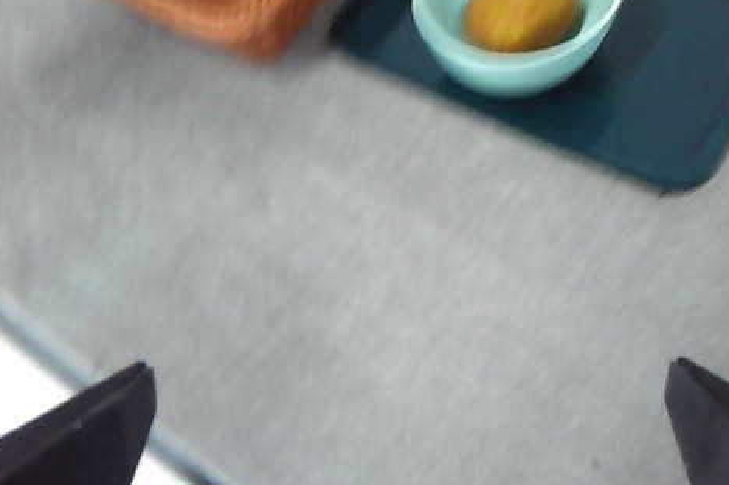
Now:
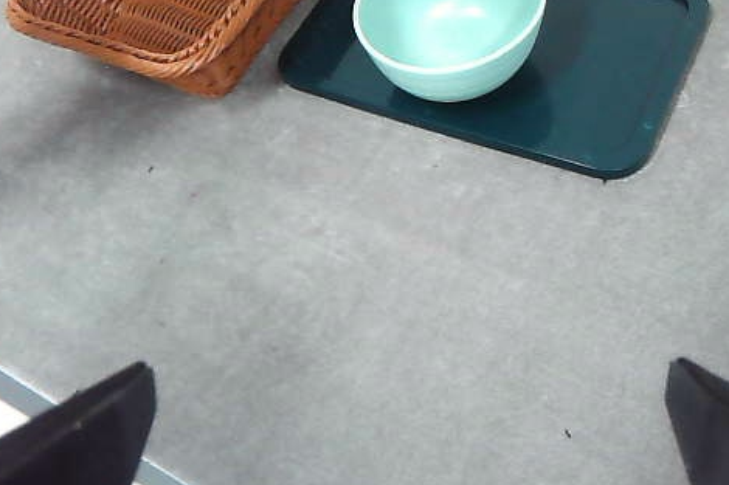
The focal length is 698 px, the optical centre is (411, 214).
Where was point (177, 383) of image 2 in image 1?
[202, 363]
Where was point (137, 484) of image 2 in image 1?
[157, 459]
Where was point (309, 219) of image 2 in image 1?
[348, 204]
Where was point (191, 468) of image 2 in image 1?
[211, 450]
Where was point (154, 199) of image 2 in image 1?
[192, 165]
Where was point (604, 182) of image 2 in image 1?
[660, 197]
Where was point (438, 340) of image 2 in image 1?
[469, 348]
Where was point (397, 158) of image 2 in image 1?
[444, 148]
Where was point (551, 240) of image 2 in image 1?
[598, 256]
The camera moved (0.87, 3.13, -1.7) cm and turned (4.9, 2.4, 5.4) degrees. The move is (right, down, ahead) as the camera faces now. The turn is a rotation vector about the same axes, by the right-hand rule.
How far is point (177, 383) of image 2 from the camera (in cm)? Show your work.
Match in image 1: (202, 363)
Lens distortion: small
Without the rotation = (202, 363) rotated by (-4.9, -2.4, -5.4) degrees = (183, 450)
Parallax in y = 450 − 383 = 67 px
Pixels from centre = 450 − 214 = 236 px
Depth = (focal length × move down − pixels from centre × move ahead) / parallax = (698 × 3.13 − 236 × (-1.7)) / 67 = (2184.74 − (-401.2)) / 67 = 2585.94 / 67 = 38.6 cm
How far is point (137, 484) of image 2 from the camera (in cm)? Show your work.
Match in image 1: (157, 459)
Lens distortion: small
Without the rotation = (157, 459) rotated by (-4.9, -2.4, -5.4) degrees = (142, 559)
Parallax in y = 559 − 484 = 75 px
Pixels from centre = 559 − 214 = 345 px
Depth = (focal length × move down − pixels from centre × move ahead) / parallax = (698 × 3.13 − 345 × (-1.7)) / 75 = (2184.74 − (-586.5)) / 75 = 2771.24 / 75 = 36.9 cm
